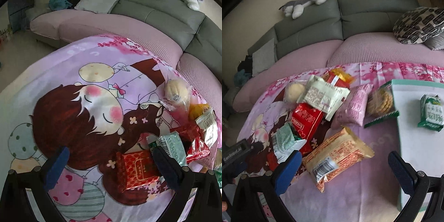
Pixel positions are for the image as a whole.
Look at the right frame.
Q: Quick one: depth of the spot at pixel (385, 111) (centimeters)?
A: About 15.2 cm.
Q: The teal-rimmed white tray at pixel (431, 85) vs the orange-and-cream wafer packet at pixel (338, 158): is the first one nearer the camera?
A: No.
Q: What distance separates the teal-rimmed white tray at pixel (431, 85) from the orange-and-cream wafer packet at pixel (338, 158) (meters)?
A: About 0.249 m.
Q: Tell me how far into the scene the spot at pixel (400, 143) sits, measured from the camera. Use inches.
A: About 4.4 in.
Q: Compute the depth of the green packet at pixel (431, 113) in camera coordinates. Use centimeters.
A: About 11.5 cm.
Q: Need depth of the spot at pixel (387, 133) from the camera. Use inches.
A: About 6.0 in.
